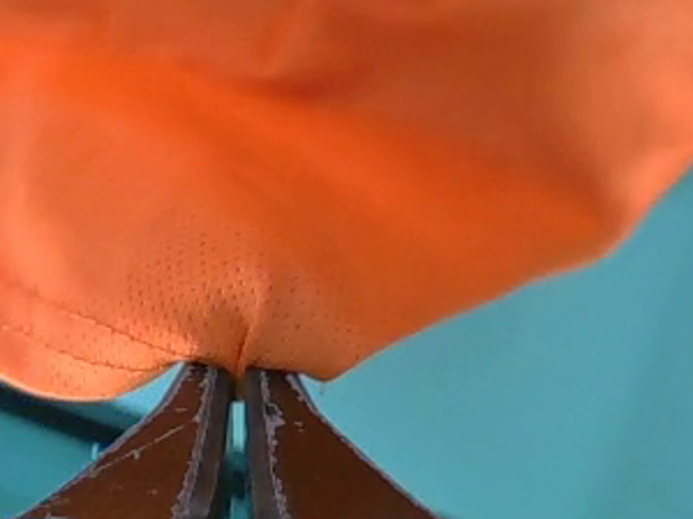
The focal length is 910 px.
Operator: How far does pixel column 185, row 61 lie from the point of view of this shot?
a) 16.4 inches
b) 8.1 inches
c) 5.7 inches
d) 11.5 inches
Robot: b
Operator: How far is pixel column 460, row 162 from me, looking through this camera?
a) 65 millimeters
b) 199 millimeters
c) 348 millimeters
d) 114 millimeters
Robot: b
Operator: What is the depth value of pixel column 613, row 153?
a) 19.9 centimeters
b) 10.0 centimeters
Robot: a
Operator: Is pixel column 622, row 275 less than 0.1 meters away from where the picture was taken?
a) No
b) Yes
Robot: a
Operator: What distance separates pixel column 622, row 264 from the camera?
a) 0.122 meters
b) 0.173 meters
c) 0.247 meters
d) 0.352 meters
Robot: c
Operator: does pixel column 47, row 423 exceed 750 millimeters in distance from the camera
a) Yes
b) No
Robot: b
